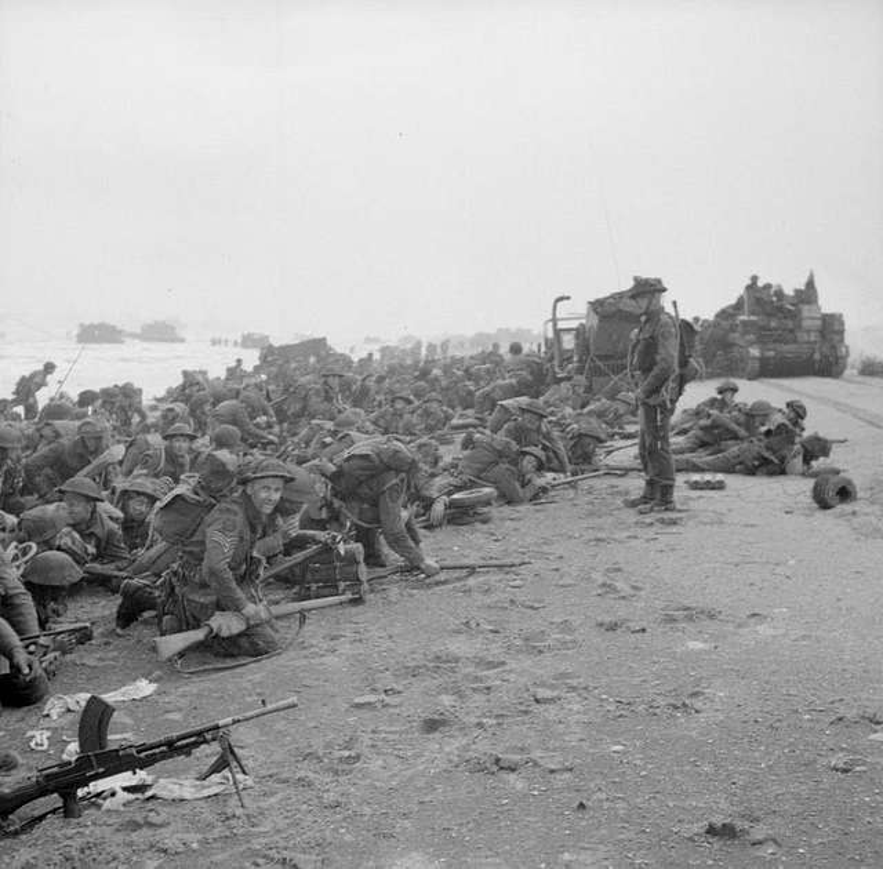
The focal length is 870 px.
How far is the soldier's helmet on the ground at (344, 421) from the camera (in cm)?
1102.3
